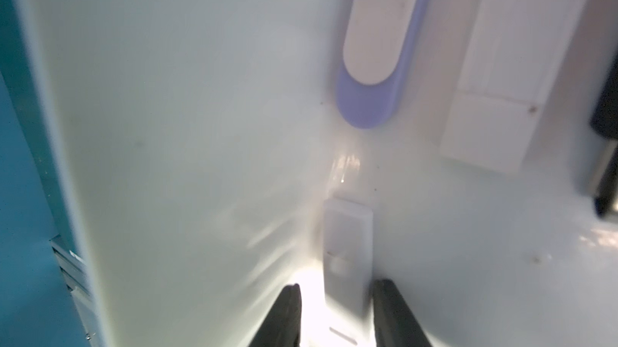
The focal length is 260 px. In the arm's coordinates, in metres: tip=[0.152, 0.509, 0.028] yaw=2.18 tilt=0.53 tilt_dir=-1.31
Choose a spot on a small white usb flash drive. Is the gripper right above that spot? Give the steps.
Small white usb flash drive: at (347, 258)
Spot straight below the gripper: (333, 303)
Offset right in the image ≈ 0.005 m
Offset up in the image ≈ 0.020 m
Image right, in the arm's axes = (cos(yaw), sin(yaw)) = (cos(2.18), sin(2.18)) = (-0.572, 0.820)
Image up, in the arm's axes = (-sin(yaw), cos(yaw)) = (-0.820, -0.572)
Move = offset right × image right + offset up × image up = 0.005 × (-0.572, 0.820) + 0.020 × (-0.820, -0.572) = (-0.019, -0.007) m
New position = tip + move = (0.152, 0.509) + (-0.019, -0.007) = (0.133, 0.502) m
Length of the move = √((-0.019)² + (-0.007)²) = 0.02025 m
Lined up (within 0.02 m)? 0.02025 ≥ 0.02, so no
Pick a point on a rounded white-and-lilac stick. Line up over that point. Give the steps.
Rounded white-and-lilac stick: at (381, 40)
Spot straight below the gripper: (333, 303)
Offset right in the image ≈ 0.012 m
Offset up in the image ≈ 0.085 m
Image right, in the arm's axes = (cos(yaw), sin(yaw)) = (cos(2.18), sin(2.18)) = (-0.572, 0.820)
Image up, in the arm's axes = (-sin(yaw), cos(yaw)) = (-0.820, -0.572)
Move = offset right × image right + offset up × image up = 0.012 × (-0.572, 0.820) + 0.085 × (-0.820, -0.572) = (-0.077, -0.039) m
New position = tip + move = (0.152, 0.509) + (-0.077, -0.039) = (0.075, 0.470) m
Length of the move = √((-0.077)² + (-0.039)²) = 0.086 m
Lined up before moving (within 0.02 m)? 0.086 ≥ 0.02, so no
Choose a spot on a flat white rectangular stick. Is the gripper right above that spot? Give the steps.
Flat white rectangular stick: at (500, 59)
Spot straight below the gripper: (333, 303)
Offset right in the image ≈ 0.040 m
Offset up in the image ≈ 0.080 m
Image right, in the arm's axes = (cos(yaw), sin(yaw)) = (cos(2.18), sin(2.18)) = (-0.572, 0.820)
Image up, in the arm's axes = (-sin(yaw), cos(yaw)) = (-0.820, -0.572)
Move = offset right × image right + offset up × image up = 0.040 × (-0.572, 0.820) + 0.080 × (-0.820, -0.572) = (-0.088, -0.013) m
New position = tip + move = (0.152, 0.509) + (-0.088, -0.013) = (0.064, 0.496) m
Length of the move = √((-0.088)² + (-0.013)²) = 0.089 m
Lined up (within 0.02 m)? 0.089 ≥ 0.02, so no
